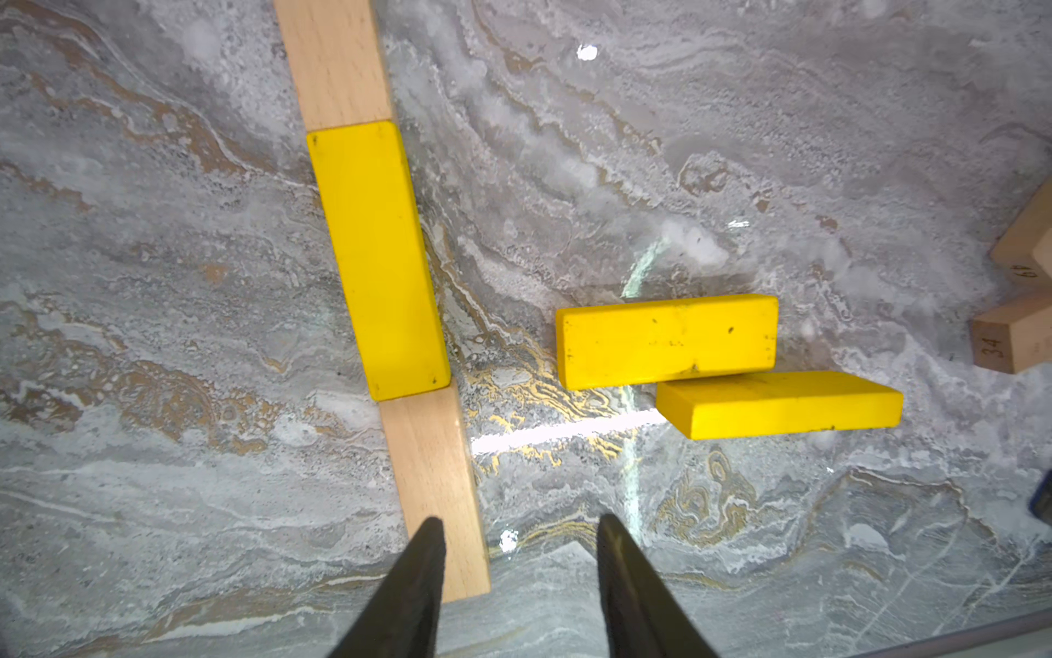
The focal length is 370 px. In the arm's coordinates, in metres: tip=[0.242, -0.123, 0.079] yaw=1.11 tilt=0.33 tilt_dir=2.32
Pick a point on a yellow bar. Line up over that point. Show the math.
Yellow bar: at (379, 260)
Where the gripper would land: (503, 419)
Gap right in the picture ≈ -0.044 m
Gap up in the picture ≈ 0.065 m
Picture right, in the arm's axes = (cos(yaw), sin(yaw)) = (cos(1.11), sin(1.11)) = (0.445, 0.896)
Picture up, in the arm's axes = (-sin(yaw), cos(yaw)) = (-0.896, 0.445)
Move = gap right · picture right + gap up · picture up = -0.044 · (0.445, 0.896) + 0.065 · (-0.896, 0.445) = (-0.078, -0.010) m
Goal = tip + move = (0.242, -0.123) + (-0.078, -0.010) = (0.164, -0.133) m
Length of the move = √((-0.078)² + (-0.010)²) = 0.079 m
Lined up already (within 0.02 m)? 0.079 ≥ 0.02, so no
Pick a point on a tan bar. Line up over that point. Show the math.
Tan bar: at (435, 483)
Where the gripper would land: (503, 419)
Gap right in the picture ≈ -0.029 m
Gap up in the picture ≈ -0.018 m
Picture right, in the arm's axes = (cos(yaw), sin(yaw)) = (cos(1.11), sin(1.11)) = (0.445, 0.896)
Picture up, in the arm's axes = (-sin(yaw), cos(yaw)) = (-0.896, 0.445)
Move = gap right · picture right + gap up · picture up = -0.029 · (0.445, 0.896) + (-0.018) · (-0.896, 0.445) = (0.003, -0.034) m
Goal = tip + move = (0.242, -0.123) + (0.003, -0.034) = (0.245, -0.157) m
Length of the move = √(0.003² + (-0.034)²) = 0.034 m
Lined up already (within 0.02 m)? 0.034 ≥ 0.02, so no
